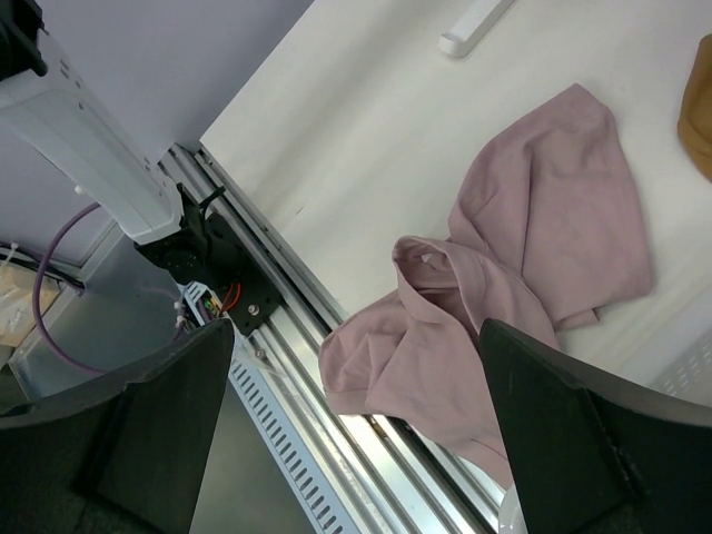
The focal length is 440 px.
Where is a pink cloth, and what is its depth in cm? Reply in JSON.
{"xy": [547, 245], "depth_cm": 40.5}
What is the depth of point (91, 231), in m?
0.761
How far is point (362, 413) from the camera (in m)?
0.428
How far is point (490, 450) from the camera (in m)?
0.358
